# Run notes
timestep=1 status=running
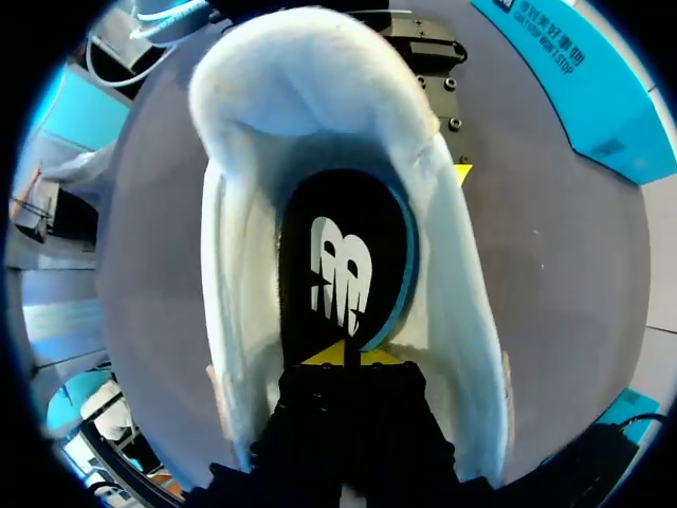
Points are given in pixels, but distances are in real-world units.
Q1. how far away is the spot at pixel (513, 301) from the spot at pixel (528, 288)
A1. 0.7in.

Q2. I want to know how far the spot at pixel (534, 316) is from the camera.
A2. 5.1in.

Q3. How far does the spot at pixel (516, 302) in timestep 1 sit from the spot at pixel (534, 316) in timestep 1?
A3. 1.1in.

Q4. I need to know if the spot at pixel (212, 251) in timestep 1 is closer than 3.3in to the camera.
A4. Yes.

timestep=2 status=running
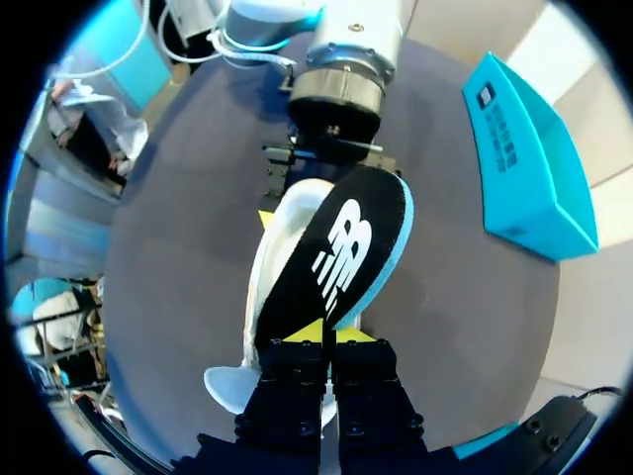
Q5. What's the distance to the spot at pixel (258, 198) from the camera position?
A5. 9.8in.

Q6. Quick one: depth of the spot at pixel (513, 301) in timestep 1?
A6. 5.1in.

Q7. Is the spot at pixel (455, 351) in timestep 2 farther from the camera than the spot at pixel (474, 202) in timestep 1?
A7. Yes.

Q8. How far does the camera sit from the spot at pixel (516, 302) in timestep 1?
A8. 5.1in.

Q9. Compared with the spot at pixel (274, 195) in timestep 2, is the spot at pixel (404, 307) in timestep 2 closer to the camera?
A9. No.

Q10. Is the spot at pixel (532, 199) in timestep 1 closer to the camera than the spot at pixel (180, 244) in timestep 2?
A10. Yes.

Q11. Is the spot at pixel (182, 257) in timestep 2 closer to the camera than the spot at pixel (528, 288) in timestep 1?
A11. No.

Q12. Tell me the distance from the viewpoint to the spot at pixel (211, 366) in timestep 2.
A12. 8.3in.

